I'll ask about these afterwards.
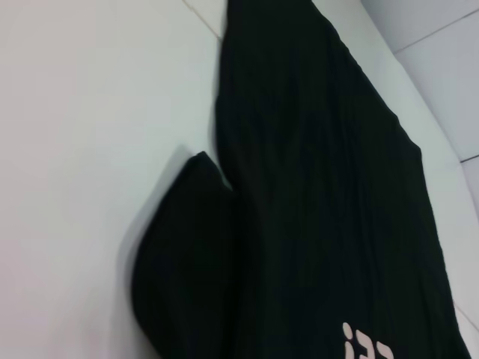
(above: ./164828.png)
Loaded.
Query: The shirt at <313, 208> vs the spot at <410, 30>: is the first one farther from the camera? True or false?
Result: False.
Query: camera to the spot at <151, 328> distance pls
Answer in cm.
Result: 21.6 centimeters.
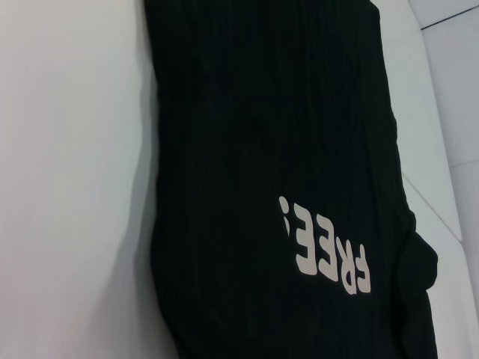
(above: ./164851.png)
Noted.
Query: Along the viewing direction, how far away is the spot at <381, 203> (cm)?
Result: 53.7 centimeters.
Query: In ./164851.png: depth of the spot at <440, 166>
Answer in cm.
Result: 92.1 centimeters.
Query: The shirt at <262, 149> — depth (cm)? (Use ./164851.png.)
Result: 33.2 centimeters.
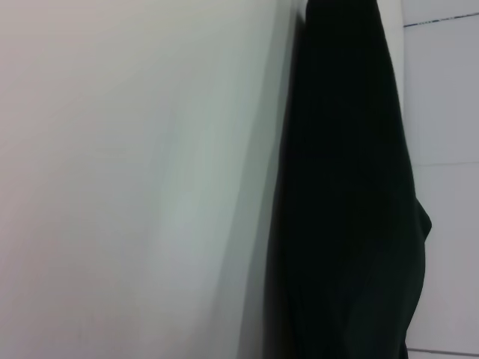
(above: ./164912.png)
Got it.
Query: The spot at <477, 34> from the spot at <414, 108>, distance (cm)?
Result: 22.7 centimeters.
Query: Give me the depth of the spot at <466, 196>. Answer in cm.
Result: 89.9 centimeters.
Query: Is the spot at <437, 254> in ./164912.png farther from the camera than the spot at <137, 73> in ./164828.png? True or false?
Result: True.
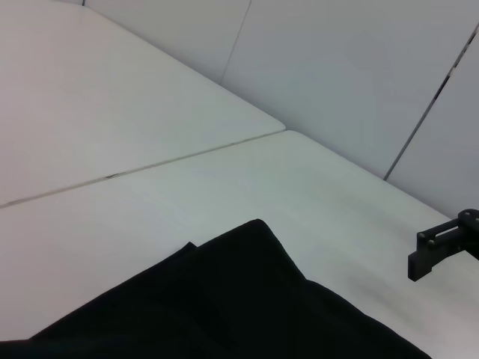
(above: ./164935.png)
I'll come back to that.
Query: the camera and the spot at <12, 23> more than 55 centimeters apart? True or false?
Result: True.
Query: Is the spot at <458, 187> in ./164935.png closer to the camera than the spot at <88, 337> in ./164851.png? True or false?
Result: False.
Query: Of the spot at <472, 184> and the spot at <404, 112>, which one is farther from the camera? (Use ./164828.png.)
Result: The spot at <472, 184>.
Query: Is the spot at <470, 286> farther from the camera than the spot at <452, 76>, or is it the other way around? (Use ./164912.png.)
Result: The spot at <452, 76>.
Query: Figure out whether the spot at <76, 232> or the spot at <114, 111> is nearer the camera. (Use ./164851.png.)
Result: The spot at <76, 232>.
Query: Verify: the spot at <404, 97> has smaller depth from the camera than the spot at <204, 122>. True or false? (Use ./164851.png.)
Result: False.
